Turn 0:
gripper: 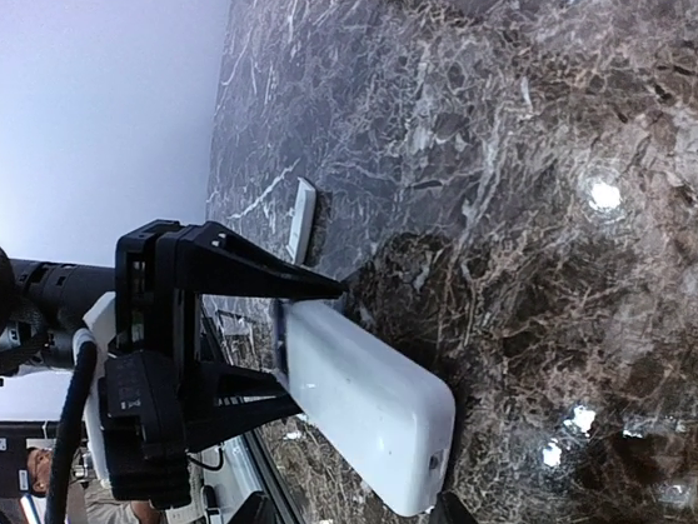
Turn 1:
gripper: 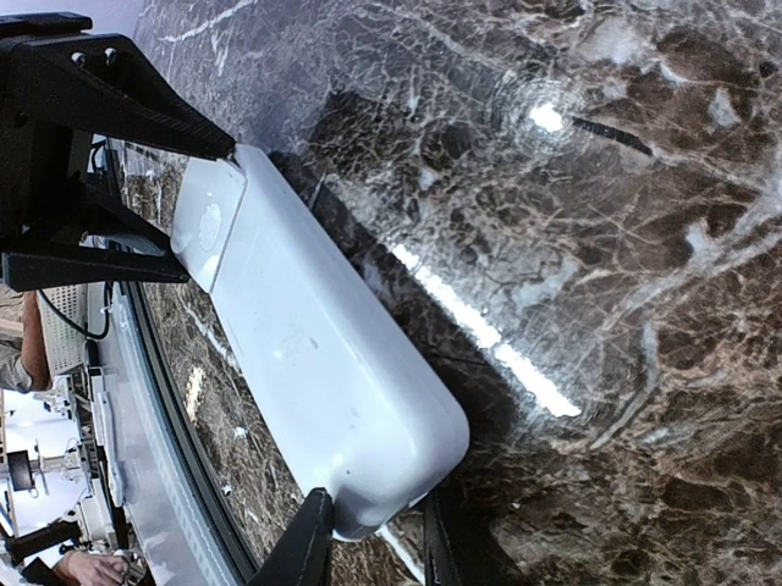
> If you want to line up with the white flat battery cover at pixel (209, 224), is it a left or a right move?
left
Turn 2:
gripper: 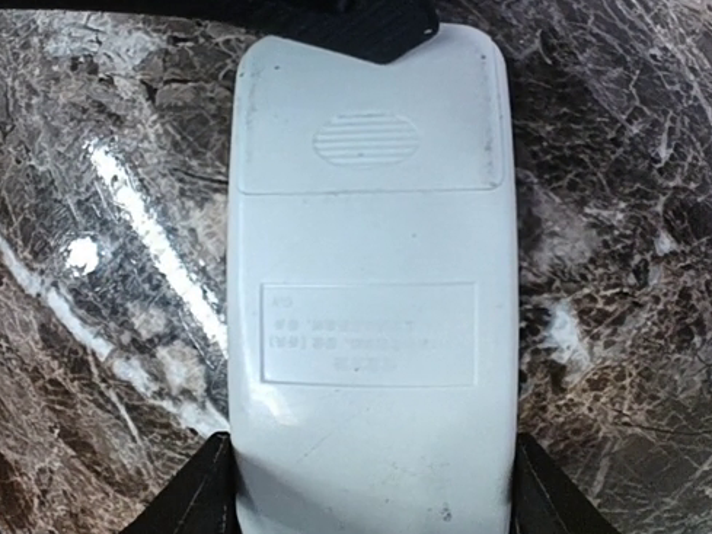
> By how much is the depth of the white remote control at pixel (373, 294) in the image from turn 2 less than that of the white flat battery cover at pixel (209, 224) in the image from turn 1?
5.4 centimeters
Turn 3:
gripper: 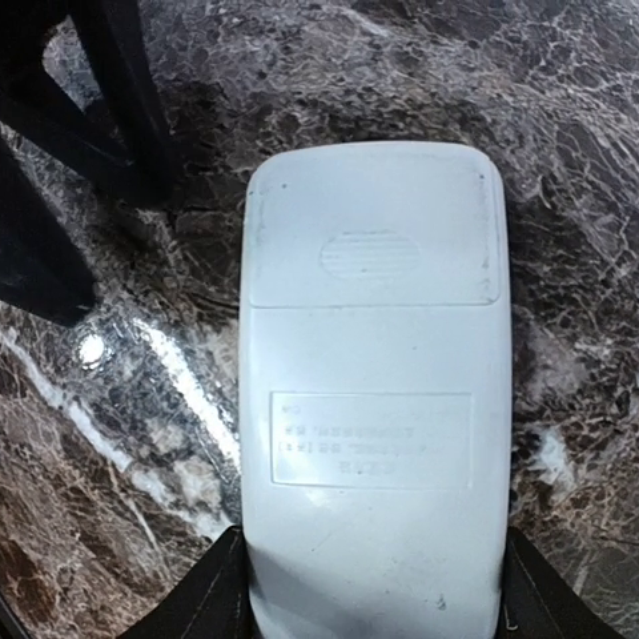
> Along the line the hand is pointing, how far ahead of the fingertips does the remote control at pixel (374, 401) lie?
about 0.6 centimeters
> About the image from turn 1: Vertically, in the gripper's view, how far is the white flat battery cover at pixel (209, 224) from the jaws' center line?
up by 5.0 centimeters
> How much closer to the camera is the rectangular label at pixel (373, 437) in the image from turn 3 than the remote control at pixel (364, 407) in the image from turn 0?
6.7 centimeters
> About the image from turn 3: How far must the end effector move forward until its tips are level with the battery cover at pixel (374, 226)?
about 2.3 centimeters
